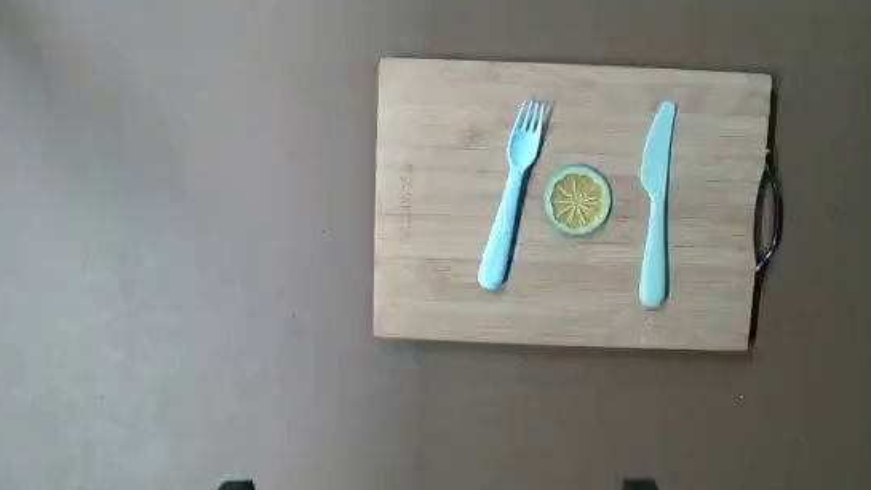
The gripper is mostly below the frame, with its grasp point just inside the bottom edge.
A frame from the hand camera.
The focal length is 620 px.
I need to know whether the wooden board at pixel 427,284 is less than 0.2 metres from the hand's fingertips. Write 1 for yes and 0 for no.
0

